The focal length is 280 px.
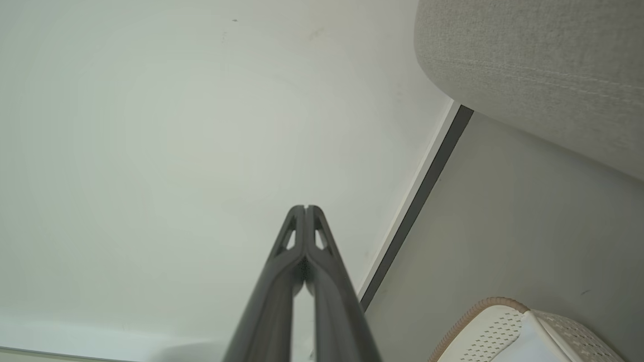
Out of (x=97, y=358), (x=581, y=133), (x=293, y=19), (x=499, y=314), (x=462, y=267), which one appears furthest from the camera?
(x=97, y=358)

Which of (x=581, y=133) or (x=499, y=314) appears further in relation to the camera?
(x=499, y=314)

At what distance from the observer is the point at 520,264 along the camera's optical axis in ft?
1.68

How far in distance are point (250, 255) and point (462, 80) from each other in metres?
0.72

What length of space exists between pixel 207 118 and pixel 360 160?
38.6 cm

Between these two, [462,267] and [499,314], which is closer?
[499,314]

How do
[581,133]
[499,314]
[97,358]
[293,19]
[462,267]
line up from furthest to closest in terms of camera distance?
[97,358] > [462,267] > [293,19] > [499,314] > [581,133]

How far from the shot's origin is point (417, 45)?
0.39 meters

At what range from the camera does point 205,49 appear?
1.832 feet

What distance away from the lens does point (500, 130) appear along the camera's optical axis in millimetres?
620

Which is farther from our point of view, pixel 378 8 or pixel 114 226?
pixel 114 226

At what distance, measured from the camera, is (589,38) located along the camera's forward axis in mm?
165

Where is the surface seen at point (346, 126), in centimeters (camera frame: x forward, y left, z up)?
(67.9, -5.8, 13.2)

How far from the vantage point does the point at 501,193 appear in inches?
23.17

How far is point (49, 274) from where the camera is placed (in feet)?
2.44

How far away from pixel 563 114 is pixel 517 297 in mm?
439

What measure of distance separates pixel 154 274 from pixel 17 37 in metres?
0.67

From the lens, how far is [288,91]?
2.036 ft

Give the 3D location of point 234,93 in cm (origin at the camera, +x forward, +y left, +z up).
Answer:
(60.7, 19.6, 19.3)

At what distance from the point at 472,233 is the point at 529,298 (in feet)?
0.58

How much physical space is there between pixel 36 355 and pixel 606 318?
1608 millimetres

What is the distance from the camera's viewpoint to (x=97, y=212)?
684mm

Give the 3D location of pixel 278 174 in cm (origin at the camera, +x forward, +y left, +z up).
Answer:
(71.1, 11.6, 1.8)
